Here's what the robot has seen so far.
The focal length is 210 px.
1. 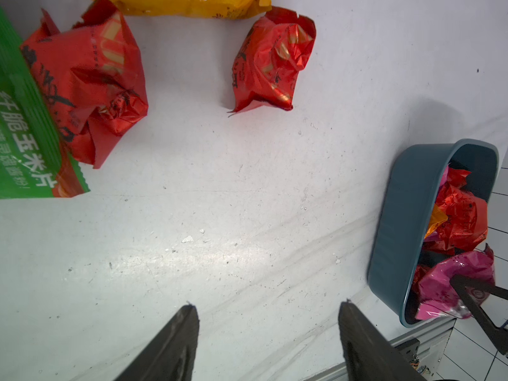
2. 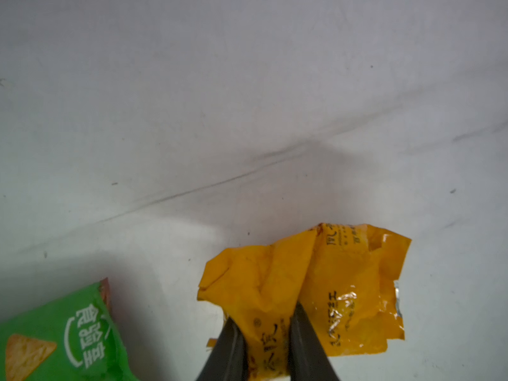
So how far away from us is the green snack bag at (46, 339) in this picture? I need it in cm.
About 9.8 cm.
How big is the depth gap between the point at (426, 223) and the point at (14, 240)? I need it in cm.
About 2.3 cm.
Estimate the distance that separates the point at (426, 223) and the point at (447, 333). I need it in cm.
About 9.0 cm.
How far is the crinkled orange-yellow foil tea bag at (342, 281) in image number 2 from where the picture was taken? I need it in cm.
About 8.5 cm.
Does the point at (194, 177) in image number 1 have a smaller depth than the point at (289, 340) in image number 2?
No.
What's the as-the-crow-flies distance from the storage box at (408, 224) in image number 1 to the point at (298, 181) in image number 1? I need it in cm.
About 15.3 cm.
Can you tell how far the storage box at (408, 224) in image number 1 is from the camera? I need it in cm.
About 25.7 cm.
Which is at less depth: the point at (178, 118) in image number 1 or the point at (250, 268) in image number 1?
The point at (178, 118) in image number 1.
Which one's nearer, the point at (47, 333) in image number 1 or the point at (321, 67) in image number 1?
The point at (47, 333) in image number 1.
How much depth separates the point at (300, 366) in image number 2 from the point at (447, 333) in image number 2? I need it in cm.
About 9.1 cm.
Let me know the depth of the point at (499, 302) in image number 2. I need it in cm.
About 15.1 cm.
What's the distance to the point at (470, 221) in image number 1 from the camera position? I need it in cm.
About 25.5 cm.
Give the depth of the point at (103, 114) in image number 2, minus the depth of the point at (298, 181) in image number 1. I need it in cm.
-12.8 cm.
